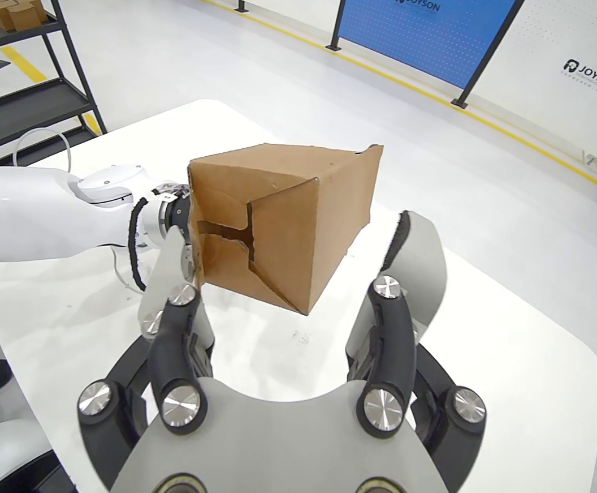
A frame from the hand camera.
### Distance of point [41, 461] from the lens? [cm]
53.5

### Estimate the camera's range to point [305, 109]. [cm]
196.9

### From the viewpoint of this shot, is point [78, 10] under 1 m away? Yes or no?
No

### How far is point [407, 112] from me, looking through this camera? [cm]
216.0

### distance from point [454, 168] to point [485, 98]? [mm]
1026

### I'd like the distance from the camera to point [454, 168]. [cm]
182.2

